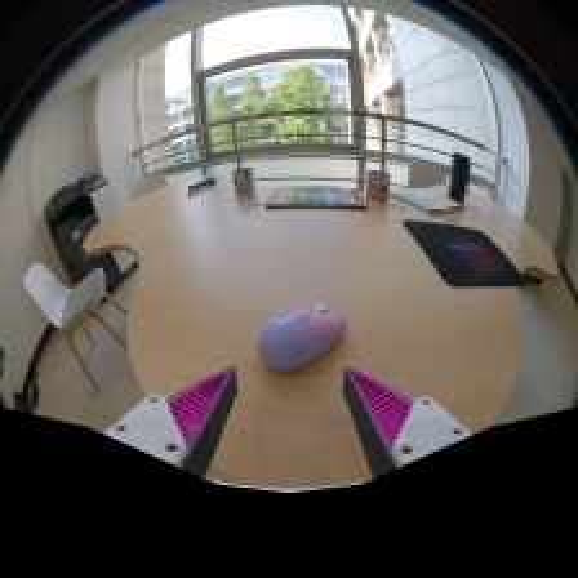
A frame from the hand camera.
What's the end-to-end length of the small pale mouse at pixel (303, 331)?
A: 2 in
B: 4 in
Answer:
B
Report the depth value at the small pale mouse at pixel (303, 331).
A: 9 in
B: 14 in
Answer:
A
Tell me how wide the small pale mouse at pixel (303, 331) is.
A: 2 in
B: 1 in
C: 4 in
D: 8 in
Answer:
A
